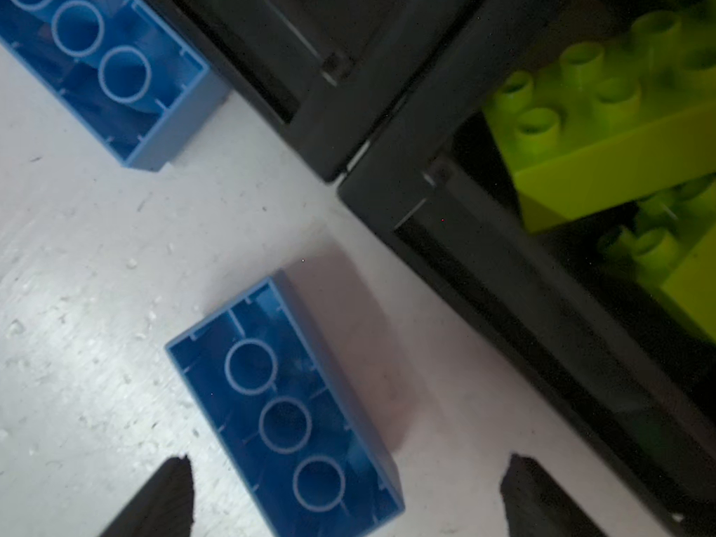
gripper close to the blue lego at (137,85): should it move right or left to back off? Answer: right
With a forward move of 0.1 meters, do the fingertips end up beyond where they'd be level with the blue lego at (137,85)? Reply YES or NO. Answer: YES
